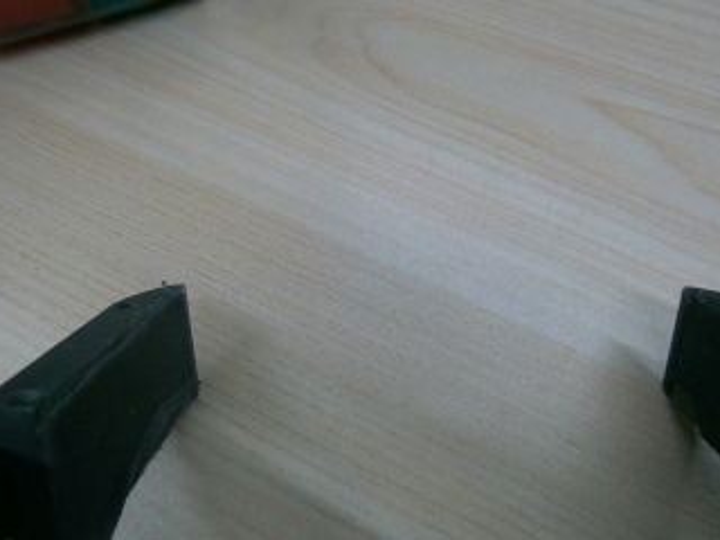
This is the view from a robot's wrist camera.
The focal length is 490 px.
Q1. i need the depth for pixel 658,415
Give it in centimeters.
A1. roughly 9 centimeters

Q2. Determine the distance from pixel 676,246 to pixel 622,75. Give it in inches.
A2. roughly 2 inches

